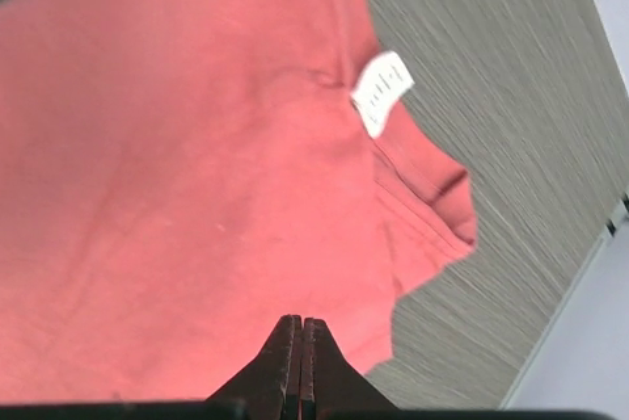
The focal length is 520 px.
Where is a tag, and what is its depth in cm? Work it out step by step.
Pixel: (384, 82)
Endpoints: (362, 117), (400, 58)
Size in the image = sqrt((400 - 362)^2 + (117 - 58)^2) = 70 px
Physical size: about 3.3 cm
Distance = focal length * physical size / size in the image = 520 * 3.3 / 70 = 24.5 cm
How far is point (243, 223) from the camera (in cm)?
23.1
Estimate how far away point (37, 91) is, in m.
0.168
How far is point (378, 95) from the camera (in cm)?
24.5
